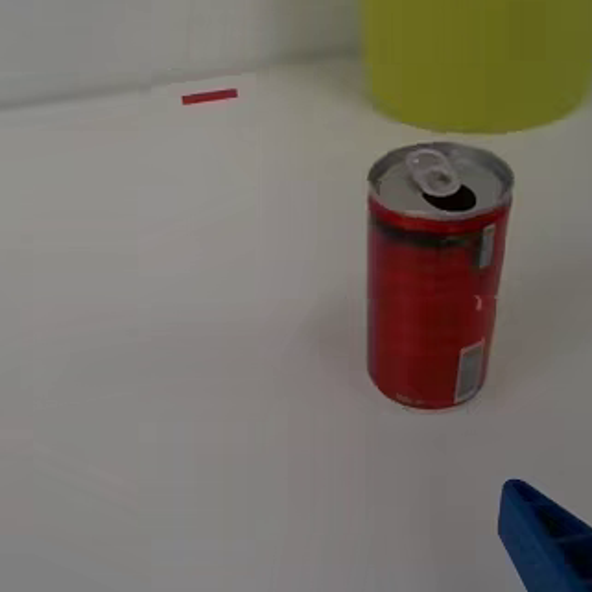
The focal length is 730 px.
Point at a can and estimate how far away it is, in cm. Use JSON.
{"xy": [436, 277], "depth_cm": 26.4}
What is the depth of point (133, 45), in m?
0.60
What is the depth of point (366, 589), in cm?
24.4
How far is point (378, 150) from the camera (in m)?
0.49
